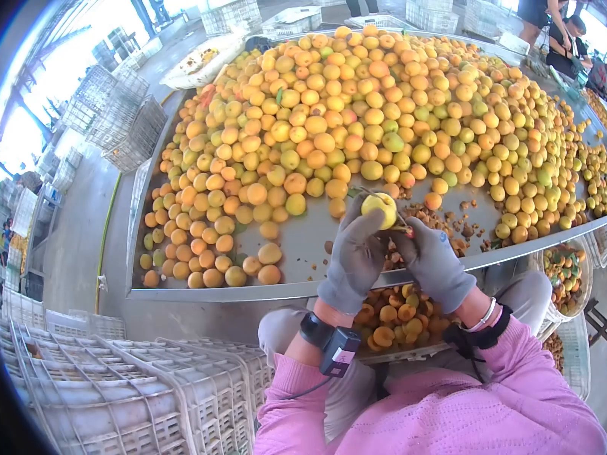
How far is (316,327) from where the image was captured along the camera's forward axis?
279mm

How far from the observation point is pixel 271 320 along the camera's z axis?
36.2cm

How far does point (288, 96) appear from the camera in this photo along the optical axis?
46.5 centimetres

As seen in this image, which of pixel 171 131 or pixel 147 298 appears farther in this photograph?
pixel 171 131

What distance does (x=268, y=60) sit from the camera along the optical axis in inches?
18.09

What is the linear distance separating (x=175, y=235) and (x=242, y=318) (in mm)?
523

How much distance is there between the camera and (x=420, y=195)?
47.2cm

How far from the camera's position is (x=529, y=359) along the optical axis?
166mm

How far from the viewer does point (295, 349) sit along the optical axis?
0.299 meters

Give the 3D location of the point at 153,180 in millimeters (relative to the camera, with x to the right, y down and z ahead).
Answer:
(-478, -146, 613)

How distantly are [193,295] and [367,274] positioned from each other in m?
0.349

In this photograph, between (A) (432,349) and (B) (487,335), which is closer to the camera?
(B) (487,335)

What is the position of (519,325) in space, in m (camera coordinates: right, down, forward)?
(0.312, 0.148, 0.207)

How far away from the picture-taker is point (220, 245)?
471 mm

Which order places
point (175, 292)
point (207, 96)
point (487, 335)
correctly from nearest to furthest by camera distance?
1. point (487, 335)
2. point (175, 292)
3. point (207, 96)

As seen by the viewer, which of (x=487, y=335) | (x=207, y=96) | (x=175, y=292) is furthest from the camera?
(x=207, y=96)

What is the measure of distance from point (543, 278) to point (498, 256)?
5.27 inches

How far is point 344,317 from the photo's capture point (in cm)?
28.9

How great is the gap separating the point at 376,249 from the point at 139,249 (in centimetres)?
58.9

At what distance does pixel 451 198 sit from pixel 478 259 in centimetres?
17.2

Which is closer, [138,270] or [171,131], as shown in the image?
[138,270]

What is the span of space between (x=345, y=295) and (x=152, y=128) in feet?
5.884

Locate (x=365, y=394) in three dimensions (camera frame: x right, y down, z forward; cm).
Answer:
(11.1, 32.9, 35.8)
